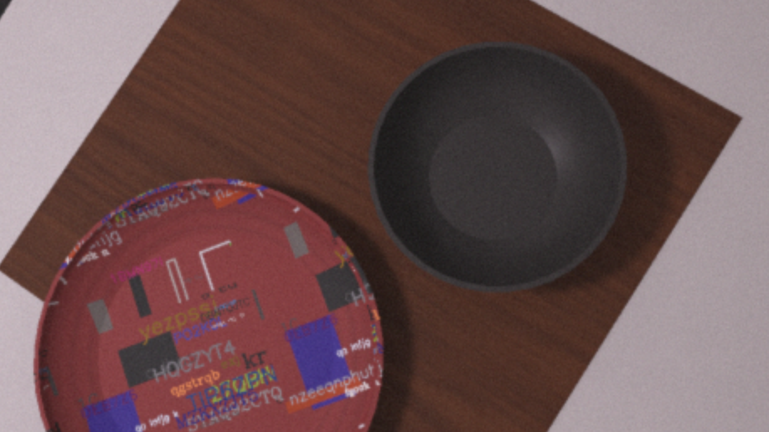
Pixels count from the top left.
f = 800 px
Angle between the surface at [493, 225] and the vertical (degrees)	90
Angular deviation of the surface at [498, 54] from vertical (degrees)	27
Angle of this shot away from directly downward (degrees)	10
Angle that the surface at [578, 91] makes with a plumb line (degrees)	27
